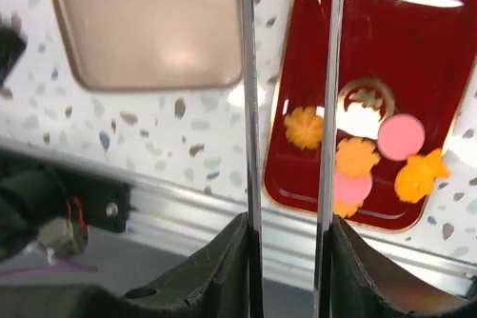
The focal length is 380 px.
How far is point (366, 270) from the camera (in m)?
0.089
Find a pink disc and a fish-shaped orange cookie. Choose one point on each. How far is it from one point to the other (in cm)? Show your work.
Pink disc: at (402, 130), depth ≈ 36.0 cm
Fish-shaped orange cookie: at (414, 182), depth ≈ 36.1 cm
Difference in the image plane ≈ 5.1 cm
Depth difference = 36.1 − 36.0 = 0.1 cm
Total distance = √(difference in the image plane² + depth difference²) = √(5.1² + 0.1²) = 5.1 cm
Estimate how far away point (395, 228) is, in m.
0.397
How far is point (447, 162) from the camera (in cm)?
37.5
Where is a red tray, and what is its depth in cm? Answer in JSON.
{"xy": [412, 49], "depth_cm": 33.8}
